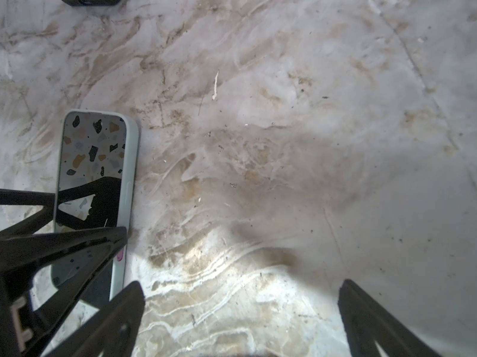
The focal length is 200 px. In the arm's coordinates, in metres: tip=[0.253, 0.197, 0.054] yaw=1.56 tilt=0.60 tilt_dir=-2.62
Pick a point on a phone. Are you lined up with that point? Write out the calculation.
Phone: pixel (93, 148)
Where the gripper would land if it went straight down: (260, 261)
Offset right in the image ≈ -0.134 m
Offset up in the image ≈ 0.076 m
Image right, in the arm's axes = (cos(yaw), sin(yaw)) = (cos(1.56), sin(1.56)) = (0.011, 1.000)
Image up, in the arm's axes = (-sin(yaw), cos(yaw)) = (-1.000, 0.011)
Move = offset right * image right + offset up * image up = -0.134 * (0.011, 1.000) + 0.076 * (-1.000, 0.011) = (-0.077, -0.133) m
Target = tip + move = (0.253, 0.197) + (-0.077, -0.133) = (0.176, 0.064) m
Length of the move = sqrt((-0.077)^2 + (-0.133)^2) = 0.154 m
Lined up (within 0.02 m)? 0.154 >= 0.02, so no
